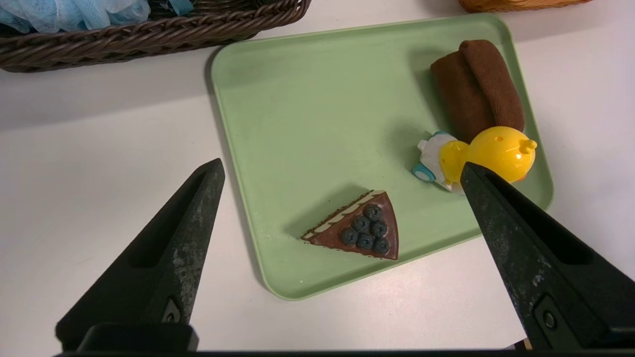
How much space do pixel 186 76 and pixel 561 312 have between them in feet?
1.132

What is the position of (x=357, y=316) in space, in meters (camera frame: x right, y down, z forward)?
(0.043, 0.145, 0.342)

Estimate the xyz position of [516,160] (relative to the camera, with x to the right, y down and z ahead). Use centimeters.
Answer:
(17.0, -1.7, 27.1)

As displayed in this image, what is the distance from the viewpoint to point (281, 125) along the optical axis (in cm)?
34.1

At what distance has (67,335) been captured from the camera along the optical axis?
0.196 feet

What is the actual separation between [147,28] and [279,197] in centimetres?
18.5

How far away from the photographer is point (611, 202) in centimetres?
44.7

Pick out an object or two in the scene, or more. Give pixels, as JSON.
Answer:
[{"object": "blue mesh puff", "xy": [75, 12]}]

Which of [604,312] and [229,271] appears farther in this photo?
[229,271]

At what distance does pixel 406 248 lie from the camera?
361 mm

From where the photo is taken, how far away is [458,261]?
37.8 cm

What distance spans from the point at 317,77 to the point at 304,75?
0.015 m

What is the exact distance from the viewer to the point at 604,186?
1.469 ft

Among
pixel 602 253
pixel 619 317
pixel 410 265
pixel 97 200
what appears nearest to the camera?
pixel 619 317

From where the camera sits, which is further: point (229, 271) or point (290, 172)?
point (290, 172)

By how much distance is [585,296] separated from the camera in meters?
0.067

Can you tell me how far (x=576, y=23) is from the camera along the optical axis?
0.469m

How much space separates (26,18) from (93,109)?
0.321 feet
